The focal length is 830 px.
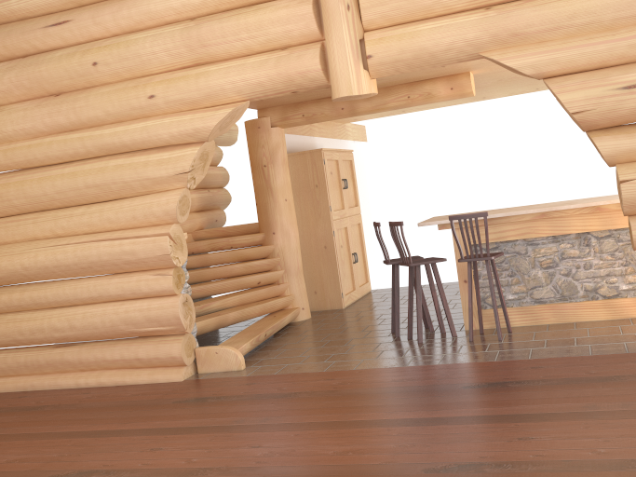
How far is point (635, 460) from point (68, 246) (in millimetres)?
6102

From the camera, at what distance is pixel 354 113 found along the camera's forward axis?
37.0 feet

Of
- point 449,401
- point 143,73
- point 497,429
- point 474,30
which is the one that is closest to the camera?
point 497,429

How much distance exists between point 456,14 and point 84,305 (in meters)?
4.92

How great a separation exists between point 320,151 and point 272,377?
491 cm

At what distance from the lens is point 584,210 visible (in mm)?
8837

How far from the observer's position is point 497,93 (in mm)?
14314

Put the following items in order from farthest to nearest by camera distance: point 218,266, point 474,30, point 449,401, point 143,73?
point 218,266 → point 143,73 → point 474,30 → point 449,401

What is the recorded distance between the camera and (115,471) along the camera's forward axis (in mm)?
5712

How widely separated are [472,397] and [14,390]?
5.30m

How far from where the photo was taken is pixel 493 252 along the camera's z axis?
8916mm

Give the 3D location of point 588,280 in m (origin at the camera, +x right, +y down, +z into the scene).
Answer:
(2.88, 0.45, 9.02)

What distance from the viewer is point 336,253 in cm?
1233

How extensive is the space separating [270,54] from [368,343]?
3.39 metres

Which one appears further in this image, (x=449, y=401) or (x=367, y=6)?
(x=367, y=6)

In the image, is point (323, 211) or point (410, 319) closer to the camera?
point (410, 319)

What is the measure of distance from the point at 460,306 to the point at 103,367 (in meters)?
4.77

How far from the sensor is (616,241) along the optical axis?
8.90 meters

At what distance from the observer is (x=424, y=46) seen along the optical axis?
755 centimetres

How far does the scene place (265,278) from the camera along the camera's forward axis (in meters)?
11.4

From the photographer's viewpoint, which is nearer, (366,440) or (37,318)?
(366,440)

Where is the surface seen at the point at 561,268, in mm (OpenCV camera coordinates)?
(2628, 324, 9083)

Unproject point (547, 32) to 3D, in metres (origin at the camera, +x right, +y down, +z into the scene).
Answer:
(2.00, -1.80, 7.28)
